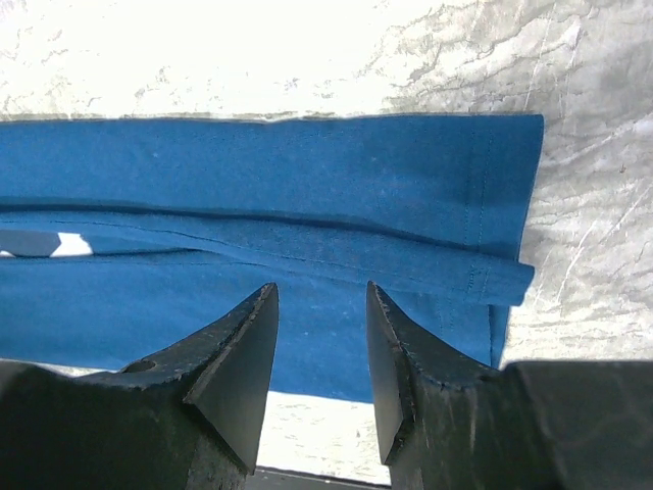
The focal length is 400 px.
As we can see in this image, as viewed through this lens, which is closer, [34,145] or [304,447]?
[34,145]

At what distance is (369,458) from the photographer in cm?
32.4

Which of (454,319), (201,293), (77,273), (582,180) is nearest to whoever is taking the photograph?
(582,180)

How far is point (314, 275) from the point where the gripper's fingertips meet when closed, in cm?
7.0

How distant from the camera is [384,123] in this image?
0.571 feet

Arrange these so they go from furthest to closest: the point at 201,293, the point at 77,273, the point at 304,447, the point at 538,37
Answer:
the point at 304,447 > the point at 77,273 > the point at 201,293 > the point at 538,37

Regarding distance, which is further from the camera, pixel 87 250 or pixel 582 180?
pixel 87 250

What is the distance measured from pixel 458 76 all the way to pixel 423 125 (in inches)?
0.91

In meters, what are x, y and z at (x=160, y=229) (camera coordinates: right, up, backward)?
(-0.101, 0.008, -0.231)

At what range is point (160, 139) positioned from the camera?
203 mm

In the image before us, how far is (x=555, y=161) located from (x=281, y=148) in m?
0.121

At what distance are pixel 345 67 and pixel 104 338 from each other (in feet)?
0.916

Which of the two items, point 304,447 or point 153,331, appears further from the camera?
point 304,447

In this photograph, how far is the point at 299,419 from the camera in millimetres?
318

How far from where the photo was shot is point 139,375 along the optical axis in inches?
2.62

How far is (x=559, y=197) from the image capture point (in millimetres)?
175

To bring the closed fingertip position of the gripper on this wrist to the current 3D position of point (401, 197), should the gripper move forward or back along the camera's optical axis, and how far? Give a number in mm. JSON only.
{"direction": "forward", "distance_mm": 39}

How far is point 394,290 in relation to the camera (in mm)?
216

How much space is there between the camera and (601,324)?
0.204 m

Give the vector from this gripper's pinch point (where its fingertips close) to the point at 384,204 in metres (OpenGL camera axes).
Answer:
(0.029, 0.037, -0.044)

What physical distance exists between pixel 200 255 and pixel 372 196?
11.3 cm

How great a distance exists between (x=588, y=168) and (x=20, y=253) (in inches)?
13.93

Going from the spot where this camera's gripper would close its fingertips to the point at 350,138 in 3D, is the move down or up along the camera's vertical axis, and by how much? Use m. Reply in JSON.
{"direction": "up", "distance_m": 0.065}

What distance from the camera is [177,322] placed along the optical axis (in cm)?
27.9

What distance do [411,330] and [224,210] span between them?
15.0 centimetres

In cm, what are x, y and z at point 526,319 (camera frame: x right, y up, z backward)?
(10.3, -4.1, -21.4)

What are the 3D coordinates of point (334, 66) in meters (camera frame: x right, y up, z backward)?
(0.000, 0.074, -0.169)
